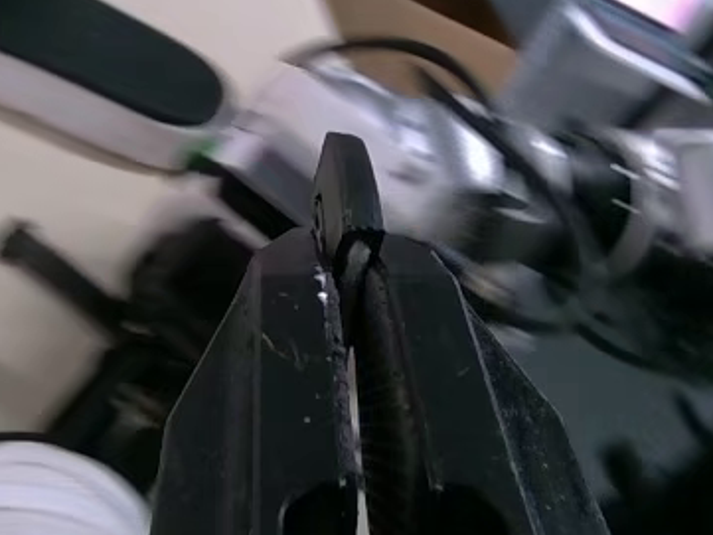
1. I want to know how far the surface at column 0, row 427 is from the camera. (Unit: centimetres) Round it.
Its depth is about 21 cm.
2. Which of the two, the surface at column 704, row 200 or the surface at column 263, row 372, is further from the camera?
I think the surface at column 704, row 200.
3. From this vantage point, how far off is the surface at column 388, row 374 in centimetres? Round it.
It's about 7 cm away.
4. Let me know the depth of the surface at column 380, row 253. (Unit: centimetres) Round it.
Roughly 8 cm from the viewpoint.
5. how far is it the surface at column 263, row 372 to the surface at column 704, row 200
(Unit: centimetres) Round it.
Just about 30 cm.
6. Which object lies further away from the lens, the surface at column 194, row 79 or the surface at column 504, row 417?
The surface at column 194, row 79 is farther.
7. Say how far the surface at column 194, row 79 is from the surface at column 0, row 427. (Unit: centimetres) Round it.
19 cm or so.
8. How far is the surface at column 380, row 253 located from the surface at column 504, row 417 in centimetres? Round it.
Around 2 cm.
